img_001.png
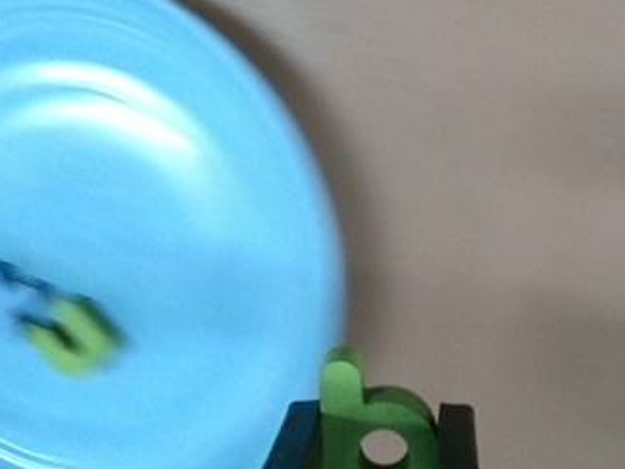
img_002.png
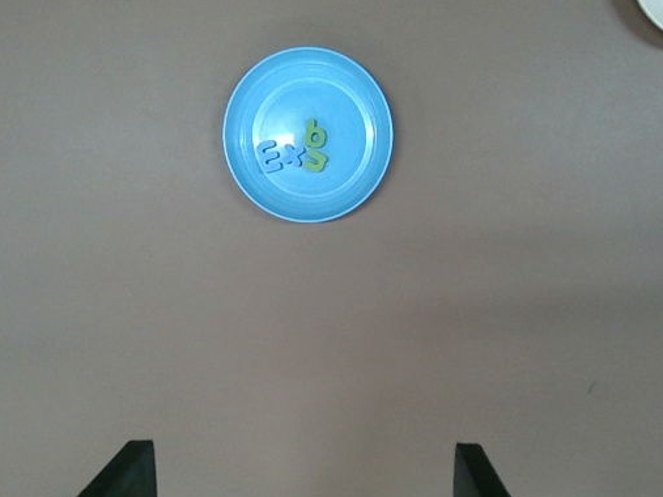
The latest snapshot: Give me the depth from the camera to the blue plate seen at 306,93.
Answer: roughly 61.2cm
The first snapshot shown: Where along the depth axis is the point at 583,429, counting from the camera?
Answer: roughly 24.2cm
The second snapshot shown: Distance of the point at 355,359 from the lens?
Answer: roughly 66.1cm
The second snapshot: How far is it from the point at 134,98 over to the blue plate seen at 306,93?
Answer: roughly 21.1cm
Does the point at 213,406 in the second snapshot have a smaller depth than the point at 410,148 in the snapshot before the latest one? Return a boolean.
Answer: false
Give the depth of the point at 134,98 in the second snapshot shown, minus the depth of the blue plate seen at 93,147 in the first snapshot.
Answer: 36.9cm
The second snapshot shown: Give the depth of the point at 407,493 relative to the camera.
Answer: roughly 68.5cm
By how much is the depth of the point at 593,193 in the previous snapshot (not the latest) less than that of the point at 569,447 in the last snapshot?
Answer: 44.4cm
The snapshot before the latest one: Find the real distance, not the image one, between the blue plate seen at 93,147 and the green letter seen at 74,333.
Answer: roughly 6.5cm
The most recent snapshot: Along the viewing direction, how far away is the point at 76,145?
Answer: roughly 63.6cm
